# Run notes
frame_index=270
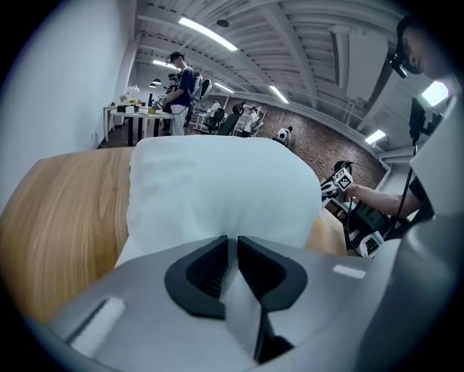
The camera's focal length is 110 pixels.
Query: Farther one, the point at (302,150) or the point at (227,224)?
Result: point at (302,150)
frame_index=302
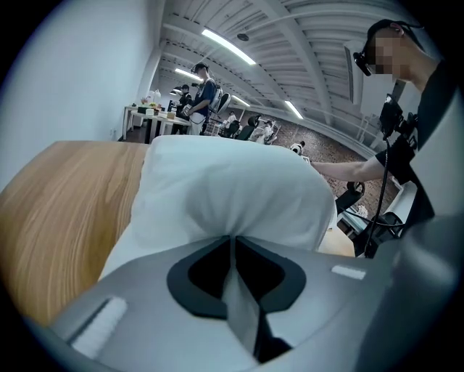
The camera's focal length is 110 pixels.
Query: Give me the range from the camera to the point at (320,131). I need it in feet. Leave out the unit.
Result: 11.2
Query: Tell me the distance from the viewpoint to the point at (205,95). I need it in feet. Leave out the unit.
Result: 4.5
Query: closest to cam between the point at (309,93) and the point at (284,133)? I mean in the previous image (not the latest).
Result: point at (309,93)
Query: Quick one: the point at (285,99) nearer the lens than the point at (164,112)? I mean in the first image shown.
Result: No
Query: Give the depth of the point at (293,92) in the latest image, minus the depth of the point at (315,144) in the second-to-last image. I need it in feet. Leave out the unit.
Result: -2.4
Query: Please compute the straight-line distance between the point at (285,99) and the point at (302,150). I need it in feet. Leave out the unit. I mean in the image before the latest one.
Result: 6.8
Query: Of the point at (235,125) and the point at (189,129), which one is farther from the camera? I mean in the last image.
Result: point at (235,125)
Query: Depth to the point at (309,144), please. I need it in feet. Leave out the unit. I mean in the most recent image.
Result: 12.7
